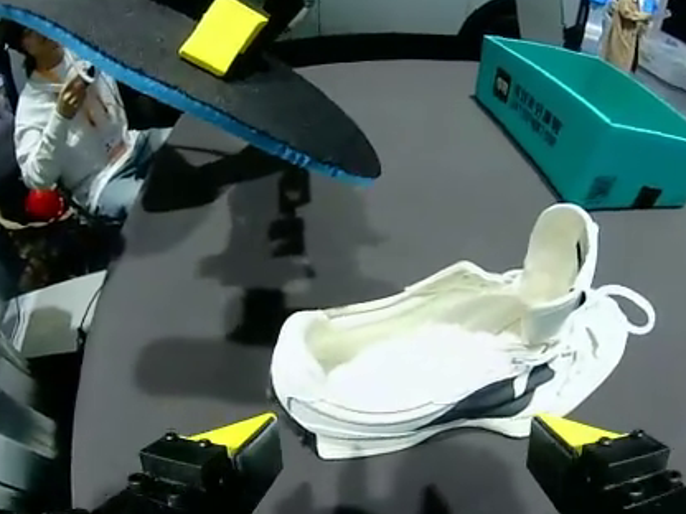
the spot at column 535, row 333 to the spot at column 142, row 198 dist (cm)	54.3
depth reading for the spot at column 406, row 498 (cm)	20.6
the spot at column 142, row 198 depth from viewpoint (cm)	48.0
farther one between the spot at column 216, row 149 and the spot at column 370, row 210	spot at column 216, row 149
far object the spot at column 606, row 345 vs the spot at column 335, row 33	spot at column 335, row 33
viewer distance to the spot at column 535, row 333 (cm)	16.3
